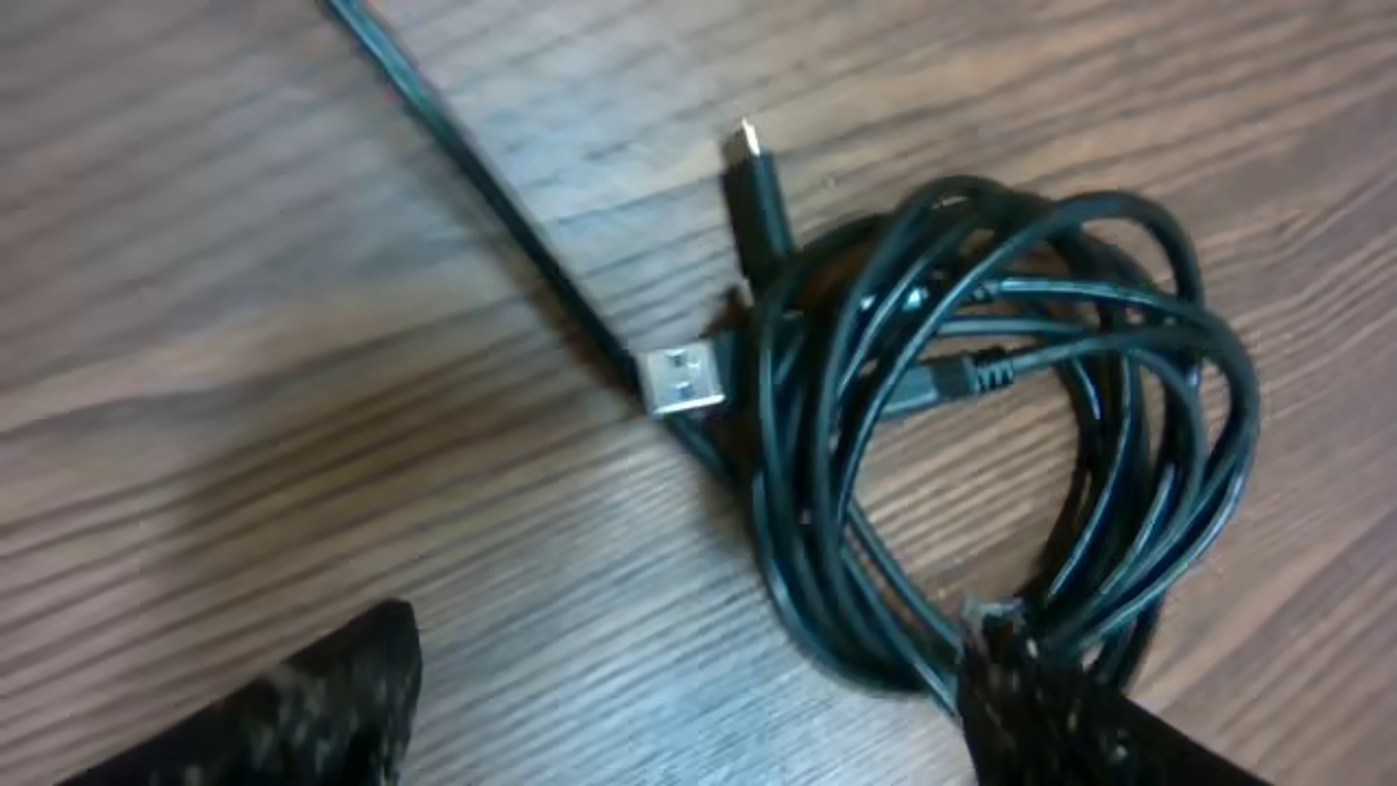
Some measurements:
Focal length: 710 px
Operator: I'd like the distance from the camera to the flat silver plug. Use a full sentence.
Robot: Relative to the camera, the flat silver plug sits at a depth of 13.2 centimeters.
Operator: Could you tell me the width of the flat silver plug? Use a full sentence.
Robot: For the flat silver plug, the width is 1.4 centimeters.
